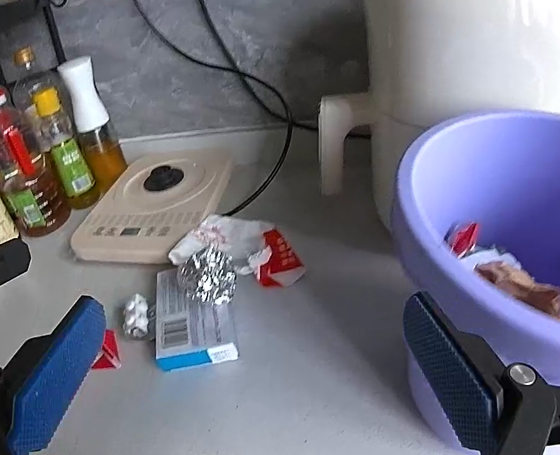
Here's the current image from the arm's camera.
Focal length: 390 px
The actual distance between the spot at pixel <370, 188> and the spot at pixel <144, 123> is close to 35.3 cm.
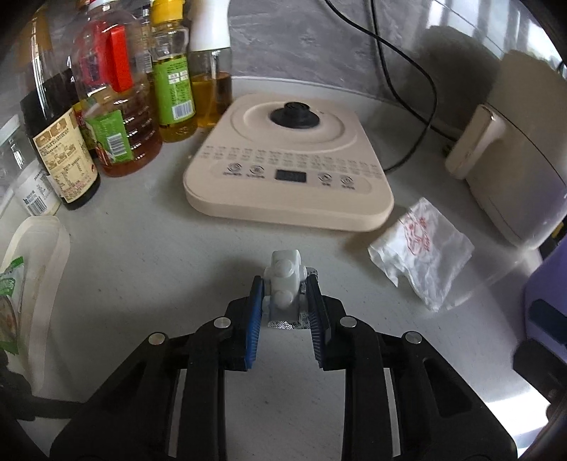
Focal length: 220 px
The actual distance between the spot at pixel <307, 399> and the spot at pixel <434, 140> is close to 40.3 cm.
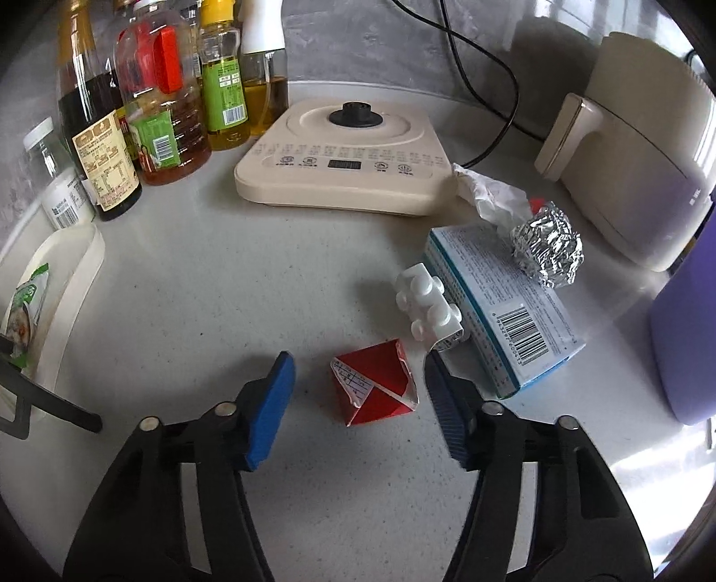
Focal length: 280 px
The actual distance between the spot at pixel <183, 82> and the spot at pixel <513, 220> is close to 28.8 cm.
